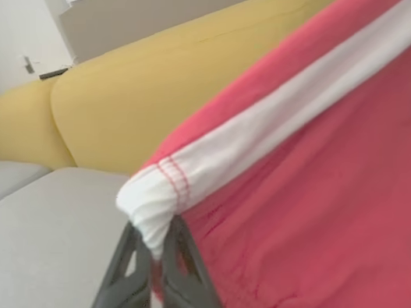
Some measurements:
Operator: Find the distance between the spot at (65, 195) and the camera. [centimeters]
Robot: 110.1 cm.
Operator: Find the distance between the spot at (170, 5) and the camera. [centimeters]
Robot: 123.7 cm.
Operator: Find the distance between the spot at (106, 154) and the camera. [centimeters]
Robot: 129.5 cm.
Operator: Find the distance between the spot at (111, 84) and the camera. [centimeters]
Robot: 111.0 cm.
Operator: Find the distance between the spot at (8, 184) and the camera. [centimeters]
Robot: 149.5 cm.
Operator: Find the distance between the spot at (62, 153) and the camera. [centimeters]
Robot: 155.7 cm.
